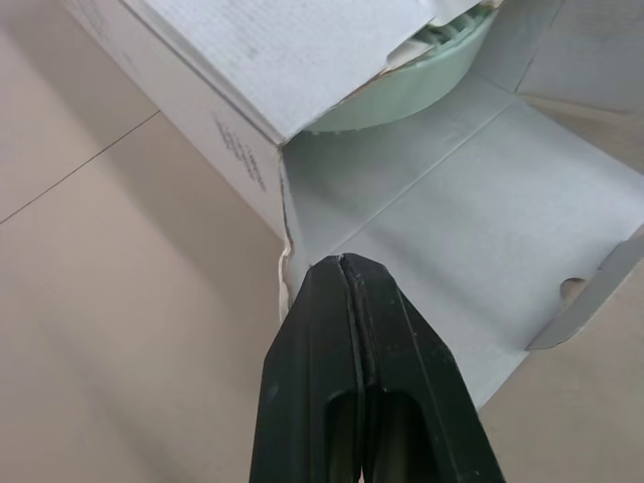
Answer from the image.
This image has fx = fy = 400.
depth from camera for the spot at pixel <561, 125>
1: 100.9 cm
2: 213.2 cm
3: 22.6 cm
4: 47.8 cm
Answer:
3
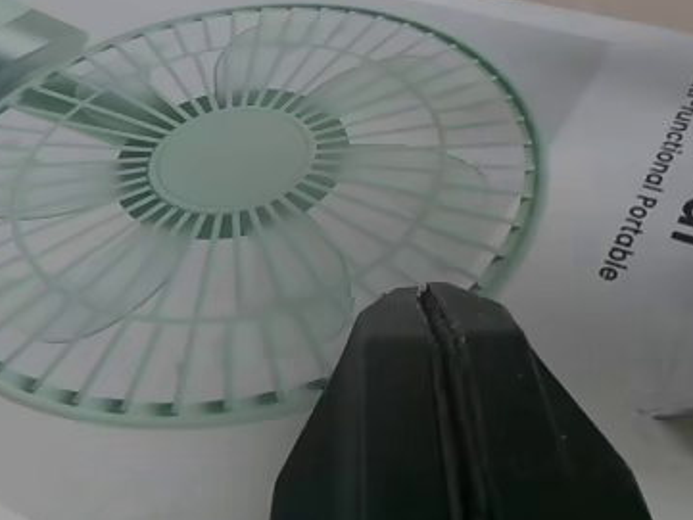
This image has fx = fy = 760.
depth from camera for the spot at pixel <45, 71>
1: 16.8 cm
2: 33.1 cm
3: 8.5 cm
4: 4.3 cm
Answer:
1
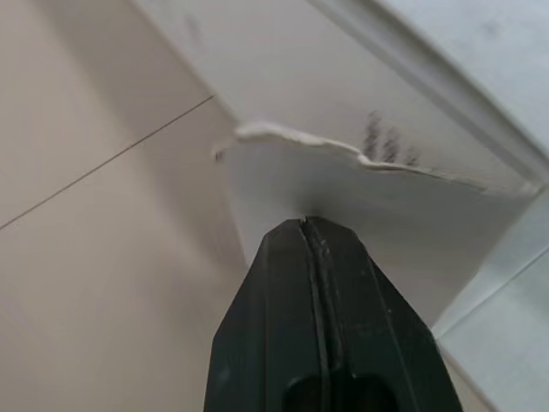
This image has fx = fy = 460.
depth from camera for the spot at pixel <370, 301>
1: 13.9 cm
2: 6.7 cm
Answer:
2
